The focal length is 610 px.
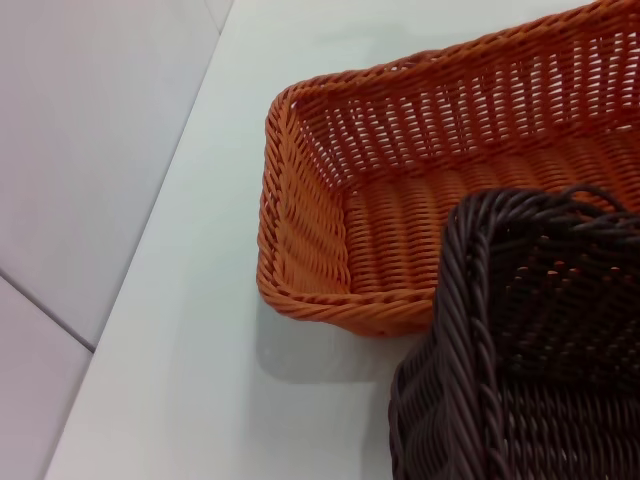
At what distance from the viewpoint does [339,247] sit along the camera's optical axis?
1.434 ft

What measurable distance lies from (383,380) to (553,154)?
208 mm

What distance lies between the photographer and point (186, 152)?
23.17 inches

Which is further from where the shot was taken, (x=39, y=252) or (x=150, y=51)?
(x=150, y=51)

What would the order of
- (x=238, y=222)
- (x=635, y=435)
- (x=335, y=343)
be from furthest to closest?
(x=238, y=222) → (x=335, y=343) → (x=635, y=435)

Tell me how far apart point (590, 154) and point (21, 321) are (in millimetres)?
408

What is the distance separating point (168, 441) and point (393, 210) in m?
0.224

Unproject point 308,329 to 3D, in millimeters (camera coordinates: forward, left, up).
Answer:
(426, 3, -61)

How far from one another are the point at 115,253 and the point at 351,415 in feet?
0.803

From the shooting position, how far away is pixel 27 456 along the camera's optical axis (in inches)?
16.23

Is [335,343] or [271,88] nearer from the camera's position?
[335,343]

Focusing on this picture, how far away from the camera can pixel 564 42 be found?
0.408 meters

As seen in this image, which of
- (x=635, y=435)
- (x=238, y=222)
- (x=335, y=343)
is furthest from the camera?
(x=238, y=222)

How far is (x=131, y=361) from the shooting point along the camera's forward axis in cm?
45.1

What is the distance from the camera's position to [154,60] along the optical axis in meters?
0.566

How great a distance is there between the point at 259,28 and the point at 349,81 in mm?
296

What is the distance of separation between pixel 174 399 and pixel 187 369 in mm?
23

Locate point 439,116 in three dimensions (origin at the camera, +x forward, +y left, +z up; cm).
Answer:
(44.3, -9.1, 9.2)

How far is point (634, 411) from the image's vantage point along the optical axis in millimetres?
322

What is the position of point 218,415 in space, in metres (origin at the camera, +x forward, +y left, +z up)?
(0.406, 0.063, -0.115)

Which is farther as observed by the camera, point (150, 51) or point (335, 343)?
point (150, 51)

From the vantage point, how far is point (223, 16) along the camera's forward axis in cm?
70.8

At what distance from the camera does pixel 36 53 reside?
426mm
